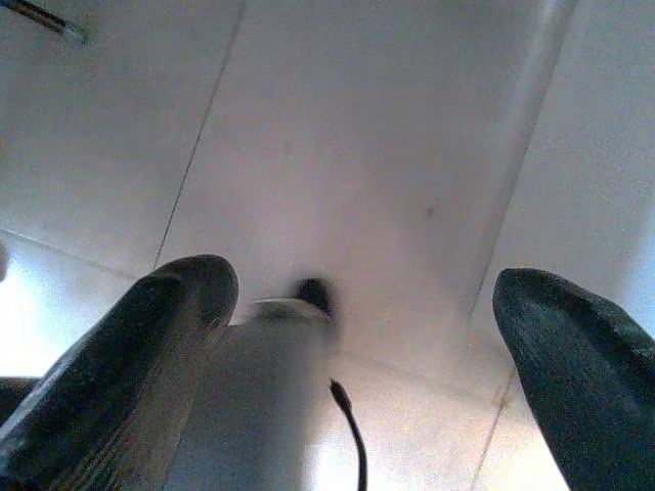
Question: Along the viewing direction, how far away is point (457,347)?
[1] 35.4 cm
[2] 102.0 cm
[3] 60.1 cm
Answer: 3

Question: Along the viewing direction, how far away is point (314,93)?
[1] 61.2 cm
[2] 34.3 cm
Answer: 1

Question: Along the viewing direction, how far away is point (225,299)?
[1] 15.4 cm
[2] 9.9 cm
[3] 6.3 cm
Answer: 2

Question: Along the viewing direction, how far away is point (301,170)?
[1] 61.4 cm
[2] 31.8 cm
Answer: 1

